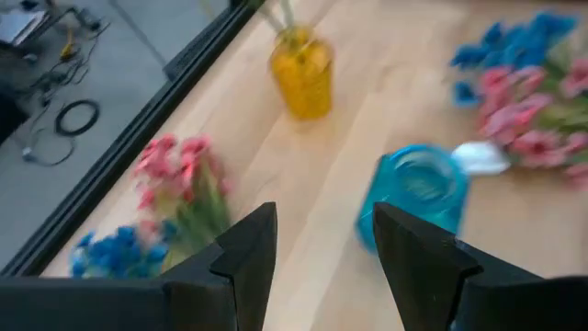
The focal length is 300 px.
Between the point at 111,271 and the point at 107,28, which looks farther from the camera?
the point at 107,28

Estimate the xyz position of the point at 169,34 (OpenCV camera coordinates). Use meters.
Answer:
(-0.941, -0.992, 2.187)

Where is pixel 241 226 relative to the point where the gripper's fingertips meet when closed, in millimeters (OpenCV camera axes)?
(-25, -3, -27)

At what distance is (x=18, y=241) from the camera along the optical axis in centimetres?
147.2

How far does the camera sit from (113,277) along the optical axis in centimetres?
28.6

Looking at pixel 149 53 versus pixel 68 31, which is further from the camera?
pixel 68 31

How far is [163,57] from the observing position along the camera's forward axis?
2.049m

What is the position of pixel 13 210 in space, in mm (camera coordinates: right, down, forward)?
(-1523, 223, 1583)

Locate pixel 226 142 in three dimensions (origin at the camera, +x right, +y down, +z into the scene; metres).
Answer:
(-0.091, -0.033, 0.388)

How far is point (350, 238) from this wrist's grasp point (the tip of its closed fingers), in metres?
0.198

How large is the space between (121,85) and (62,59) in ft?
2.541

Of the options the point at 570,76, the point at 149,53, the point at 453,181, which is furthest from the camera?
the point at 149,53

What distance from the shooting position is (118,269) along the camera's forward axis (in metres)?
0.292

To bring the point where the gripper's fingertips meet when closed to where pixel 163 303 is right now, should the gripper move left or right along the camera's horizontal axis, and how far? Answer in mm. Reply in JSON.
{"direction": "left", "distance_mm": 26}

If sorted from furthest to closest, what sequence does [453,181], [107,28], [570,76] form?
[107,28]
[570,76]
[453,181]

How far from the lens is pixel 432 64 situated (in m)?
0.392

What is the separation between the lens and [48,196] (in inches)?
62.62

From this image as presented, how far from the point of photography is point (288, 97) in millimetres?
359

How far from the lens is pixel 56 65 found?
2.254 metres

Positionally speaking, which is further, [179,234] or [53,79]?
[53,79]

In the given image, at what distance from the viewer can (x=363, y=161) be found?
1.107 feet

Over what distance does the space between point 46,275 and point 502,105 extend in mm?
520

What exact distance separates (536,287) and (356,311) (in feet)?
0.811

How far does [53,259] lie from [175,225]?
169 millimetres

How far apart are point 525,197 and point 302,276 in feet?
0.748

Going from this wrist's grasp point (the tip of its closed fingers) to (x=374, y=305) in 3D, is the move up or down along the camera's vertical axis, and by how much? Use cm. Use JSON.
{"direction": "down", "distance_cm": 10.2}

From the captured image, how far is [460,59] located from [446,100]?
0.058 m
